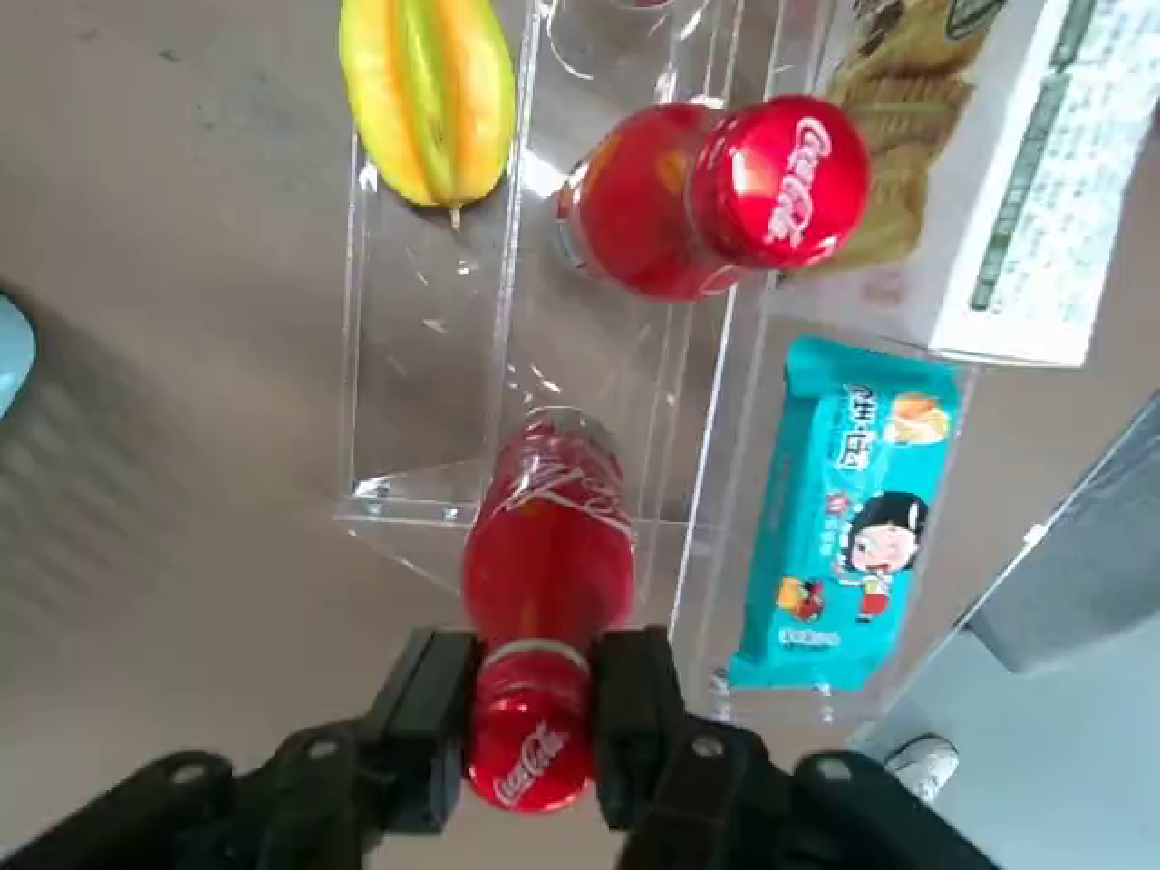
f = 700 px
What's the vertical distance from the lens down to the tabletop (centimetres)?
37.7 cm
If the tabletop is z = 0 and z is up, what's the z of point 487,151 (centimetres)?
4.8 cm
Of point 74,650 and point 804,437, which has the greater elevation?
Point 804,437
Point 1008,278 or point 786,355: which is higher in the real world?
Point 1008,278
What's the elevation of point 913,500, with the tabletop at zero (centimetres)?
18.8 cm
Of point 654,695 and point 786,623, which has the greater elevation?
Point 654,695
